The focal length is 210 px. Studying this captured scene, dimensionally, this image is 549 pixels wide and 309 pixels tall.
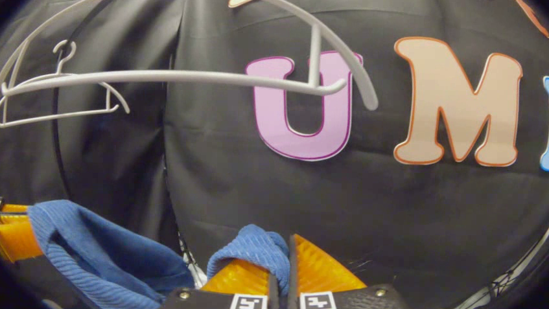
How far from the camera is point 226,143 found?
56.0cm

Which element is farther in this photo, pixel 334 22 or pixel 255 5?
pixel 255 5

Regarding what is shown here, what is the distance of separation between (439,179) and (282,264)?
414mm

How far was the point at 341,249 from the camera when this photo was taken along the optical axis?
0.437 m

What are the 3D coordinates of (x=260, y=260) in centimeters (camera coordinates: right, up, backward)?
(-0.8, -6.3, -9.5)

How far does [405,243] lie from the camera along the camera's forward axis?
36.8 centimetres

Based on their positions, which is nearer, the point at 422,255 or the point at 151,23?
the point at 422,255

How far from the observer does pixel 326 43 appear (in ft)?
1.279

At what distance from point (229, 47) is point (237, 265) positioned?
61.7 cm

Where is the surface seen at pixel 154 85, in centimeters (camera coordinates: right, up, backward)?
(-40.1, 25.7, -57.2)

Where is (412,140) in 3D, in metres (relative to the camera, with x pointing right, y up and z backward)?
(0.274, 0.030, -0.345)

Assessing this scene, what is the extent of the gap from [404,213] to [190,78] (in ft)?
1.543

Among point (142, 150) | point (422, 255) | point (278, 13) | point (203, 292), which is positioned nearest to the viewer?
point (203, 292)

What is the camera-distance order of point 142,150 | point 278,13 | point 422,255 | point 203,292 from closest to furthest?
point 203,292
point 422,255
point 278,13
point 142,150

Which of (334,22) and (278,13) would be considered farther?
(278,13)

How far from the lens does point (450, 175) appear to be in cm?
31.6

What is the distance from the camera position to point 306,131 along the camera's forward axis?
468 mm

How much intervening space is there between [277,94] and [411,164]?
0.359m

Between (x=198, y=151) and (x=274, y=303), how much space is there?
1.926 feet

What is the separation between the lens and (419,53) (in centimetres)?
27.4

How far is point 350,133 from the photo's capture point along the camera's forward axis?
0.415 metres

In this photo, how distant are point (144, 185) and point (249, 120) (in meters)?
0.416

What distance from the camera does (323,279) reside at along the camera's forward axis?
0.264ft
